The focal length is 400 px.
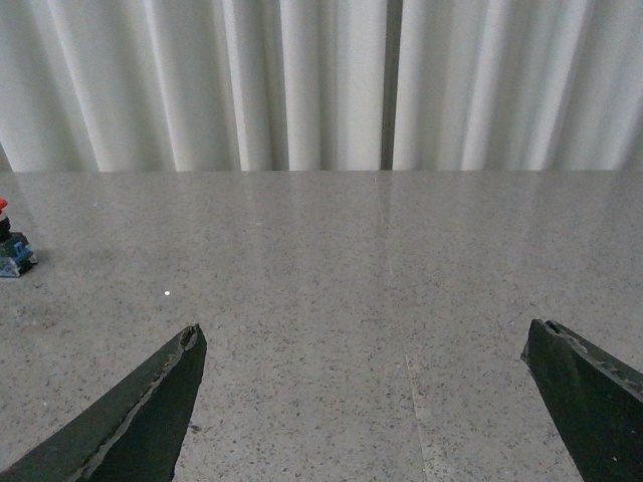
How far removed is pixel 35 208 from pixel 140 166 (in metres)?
0.207

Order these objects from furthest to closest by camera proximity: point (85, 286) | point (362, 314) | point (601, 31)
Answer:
point (601, 31)
point (85, 286)
point (362, 314)

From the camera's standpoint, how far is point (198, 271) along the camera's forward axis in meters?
0.415

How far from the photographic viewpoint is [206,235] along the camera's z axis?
1.587 feet

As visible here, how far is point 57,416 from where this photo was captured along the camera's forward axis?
266mm

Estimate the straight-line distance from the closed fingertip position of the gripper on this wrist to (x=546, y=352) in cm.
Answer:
4.5

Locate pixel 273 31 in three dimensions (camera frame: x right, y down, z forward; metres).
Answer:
(-0.073, -0.328, 0.608)

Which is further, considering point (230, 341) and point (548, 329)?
point (230, 341)

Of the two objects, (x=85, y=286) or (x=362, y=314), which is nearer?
(x=362, y=314)

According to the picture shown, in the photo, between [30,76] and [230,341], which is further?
[30,76]

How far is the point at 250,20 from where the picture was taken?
1.936 ft

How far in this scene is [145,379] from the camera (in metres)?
0.077

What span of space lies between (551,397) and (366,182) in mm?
559

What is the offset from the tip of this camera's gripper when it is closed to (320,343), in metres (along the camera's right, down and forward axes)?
(-0.008, 0.056, 0.221)

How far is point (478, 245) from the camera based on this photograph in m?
0.455

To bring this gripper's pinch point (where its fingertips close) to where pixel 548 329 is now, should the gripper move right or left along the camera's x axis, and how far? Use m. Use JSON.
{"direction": "right", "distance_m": 0.045}

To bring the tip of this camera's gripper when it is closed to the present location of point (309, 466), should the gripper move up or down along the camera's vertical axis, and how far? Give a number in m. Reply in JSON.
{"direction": "down", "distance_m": 0.108}

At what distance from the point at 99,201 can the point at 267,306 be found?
0.372 m

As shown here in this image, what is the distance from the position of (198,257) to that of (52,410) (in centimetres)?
20.2

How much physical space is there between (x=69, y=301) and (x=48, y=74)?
503mm

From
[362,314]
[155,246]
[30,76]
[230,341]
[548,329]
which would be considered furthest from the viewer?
[30,76]

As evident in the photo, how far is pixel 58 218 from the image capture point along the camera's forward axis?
1.750 ft

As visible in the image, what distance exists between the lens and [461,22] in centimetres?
59.4

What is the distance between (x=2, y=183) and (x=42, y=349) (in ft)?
1.602

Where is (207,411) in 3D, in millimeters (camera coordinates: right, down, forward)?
(-77, 111, 268)

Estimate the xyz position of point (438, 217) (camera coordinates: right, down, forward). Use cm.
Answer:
(15.2, -3.7, 51.9)

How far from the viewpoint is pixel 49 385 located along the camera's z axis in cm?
28.8
